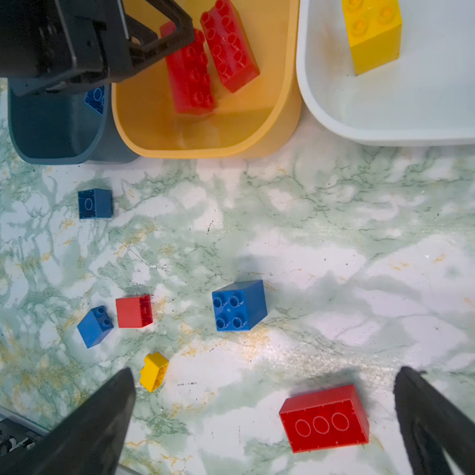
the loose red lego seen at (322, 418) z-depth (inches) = 8.2
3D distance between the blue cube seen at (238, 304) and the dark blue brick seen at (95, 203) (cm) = 21.6
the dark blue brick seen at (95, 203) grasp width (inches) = 1.7
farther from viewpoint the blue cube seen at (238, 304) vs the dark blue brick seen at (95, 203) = dark blue brick
